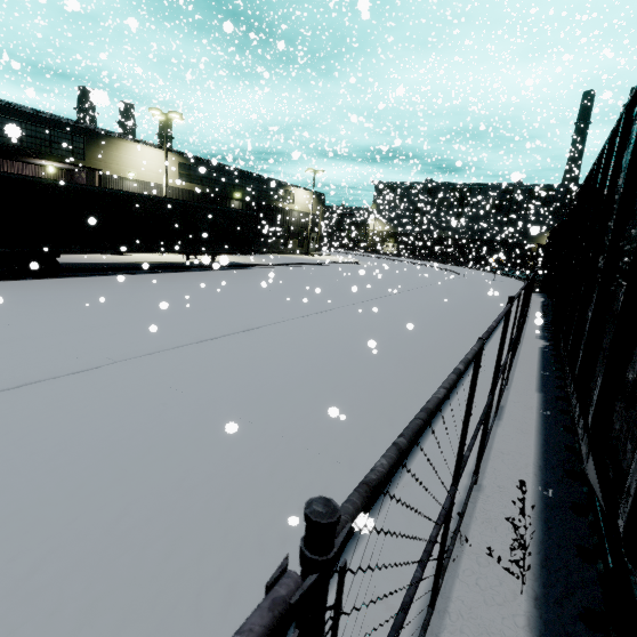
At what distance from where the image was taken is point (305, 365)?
7.31 meters

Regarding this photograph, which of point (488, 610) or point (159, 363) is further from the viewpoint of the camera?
point (159, 363)

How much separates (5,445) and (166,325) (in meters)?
6.11

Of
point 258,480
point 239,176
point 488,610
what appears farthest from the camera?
point 239,176

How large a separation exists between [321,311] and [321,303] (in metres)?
3.06

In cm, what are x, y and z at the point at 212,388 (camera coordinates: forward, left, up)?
(589, 168, -111)

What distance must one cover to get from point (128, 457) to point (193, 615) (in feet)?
6.60

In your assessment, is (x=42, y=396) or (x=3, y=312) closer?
(x=42, y=396)

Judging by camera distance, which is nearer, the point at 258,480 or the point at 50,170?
the point at 258,480

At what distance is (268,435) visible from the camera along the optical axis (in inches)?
187

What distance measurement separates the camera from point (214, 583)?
277 centimetres

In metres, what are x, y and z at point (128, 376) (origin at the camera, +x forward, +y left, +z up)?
(6.06, 3.11, -0.93)

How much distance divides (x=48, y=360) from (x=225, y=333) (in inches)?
134

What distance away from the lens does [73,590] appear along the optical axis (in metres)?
2.63

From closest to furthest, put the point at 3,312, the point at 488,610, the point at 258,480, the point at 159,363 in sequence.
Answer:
the point at 488,610
the point at 258,480
the point at 159,363
the point at 3,312

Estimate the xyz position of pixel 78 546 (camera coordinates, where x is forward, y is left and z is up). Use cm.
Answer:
(296, 188, -178)

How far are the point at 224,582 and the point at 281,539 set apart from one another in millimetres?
562

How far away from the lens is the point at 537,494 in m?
4.17

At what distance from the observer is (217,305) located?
1312cm

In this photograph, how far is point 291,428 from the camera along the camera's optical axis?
4.94 metres

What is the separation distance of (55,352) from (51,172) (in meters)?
22.6

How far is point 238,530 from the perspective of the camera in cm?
325

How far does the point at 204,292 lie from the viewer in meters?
15.2
